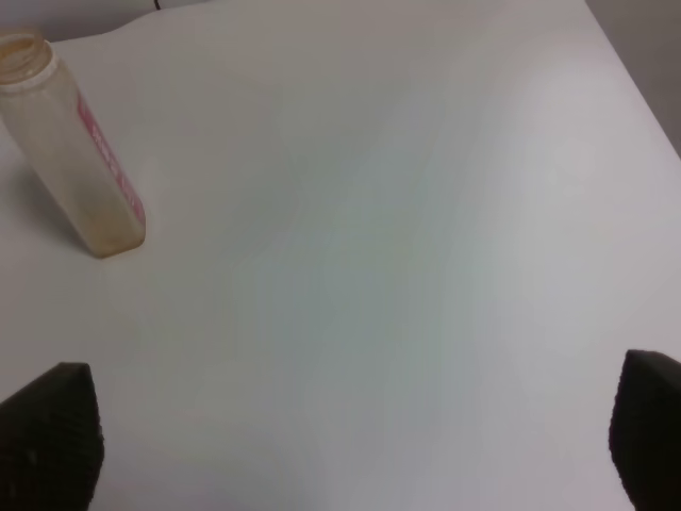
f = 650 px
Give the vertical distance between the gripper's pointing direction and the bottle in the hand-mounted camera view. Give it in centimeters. up 0.9
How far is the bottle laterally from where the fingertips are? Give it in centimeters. left 14.8
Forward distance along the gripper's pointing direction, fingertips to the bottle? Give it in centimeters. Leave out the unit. 24.7
